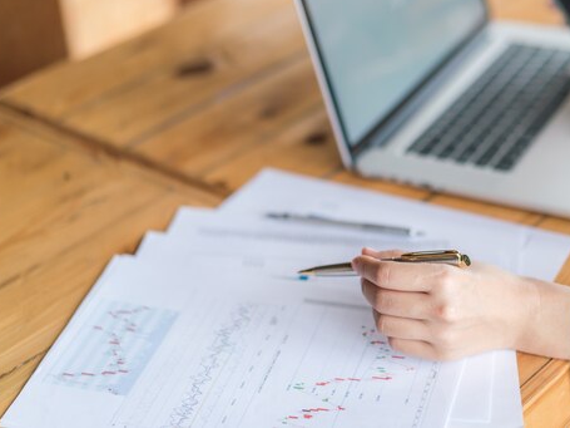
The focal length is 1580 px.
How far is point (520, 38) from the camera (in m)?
1.918
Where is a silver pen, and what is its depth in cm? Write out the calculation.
Position in the image: (345, 224)
Edges: (266, 214), (422, 234)
Apparent size = √((422 − 266)² + (234 − 214)²) = 157 px
True size ≈ 15.4 cm
Depth = focal length × true size / apparent size = 1580 × 15.4 / 157 = 155.0 cm
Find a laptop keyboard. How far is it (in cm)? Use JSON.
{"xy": [502, 108], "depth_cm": 174.3}
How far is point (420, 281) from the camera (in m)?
1.343
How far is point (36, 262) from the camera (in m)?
1.507
